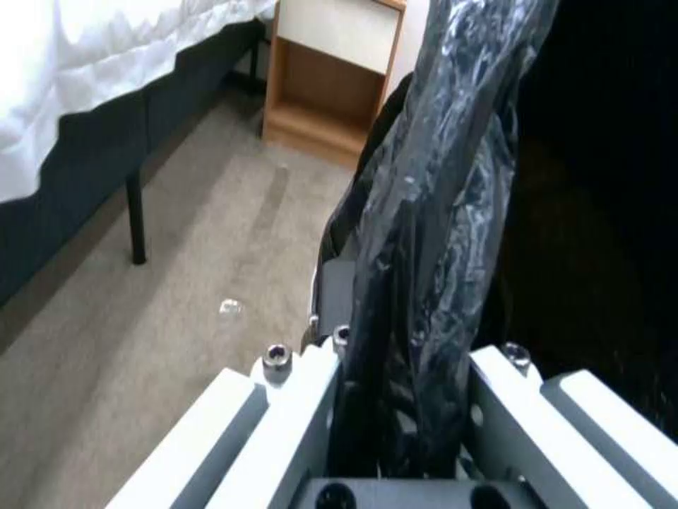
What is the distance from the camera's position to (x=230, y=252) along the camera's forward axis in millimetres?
827

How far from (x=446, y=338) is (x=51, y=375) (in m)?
0.68

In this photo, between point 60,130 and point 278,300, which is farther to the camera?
point 278,300

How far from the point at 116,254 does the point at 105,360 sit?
0.709 ft

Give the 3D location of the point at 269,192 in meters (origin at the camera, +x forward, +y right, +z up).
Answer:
(1.043, -0.206, 0.138)

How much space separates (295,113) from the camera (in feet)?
4.36

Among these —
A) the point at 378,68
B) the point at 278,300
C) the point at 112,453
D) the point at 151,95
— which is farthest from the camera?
the point at 378,68

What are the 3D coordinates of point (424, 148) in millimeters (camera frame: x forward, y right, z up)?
(74, 19, 17)

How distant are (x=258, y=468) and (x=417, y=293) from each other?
0.04 meters

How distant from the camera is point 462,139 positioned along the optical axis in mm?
74

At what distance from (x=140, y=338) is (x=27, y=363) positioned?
0.16m

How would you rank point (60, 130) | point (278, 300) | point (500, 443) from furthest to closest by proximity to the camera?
point (278, 300) → point (60, 130) → point (500, 443)

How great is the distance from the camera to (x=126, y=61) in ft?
1.36

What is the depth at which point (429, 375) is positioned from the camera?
0.08 meters

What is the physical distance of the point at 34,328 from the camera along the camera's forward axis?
57.6 centimetres

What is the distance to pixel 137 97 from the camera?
1.791 ft

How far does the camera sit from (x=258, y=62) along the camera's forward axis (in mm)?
1500

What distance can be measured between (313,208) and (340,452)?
974mm

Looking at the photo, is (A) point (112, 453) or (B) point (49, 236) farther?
(A) point (112, 453)

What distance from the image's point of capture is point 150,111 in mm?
598

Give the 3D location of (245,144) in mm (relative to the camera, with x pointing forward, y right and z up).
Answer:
(1201, -322, 285)

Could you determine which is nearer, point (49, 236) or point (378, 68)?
point (49, 236)

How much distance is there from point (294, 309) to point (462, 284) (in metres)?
0.71
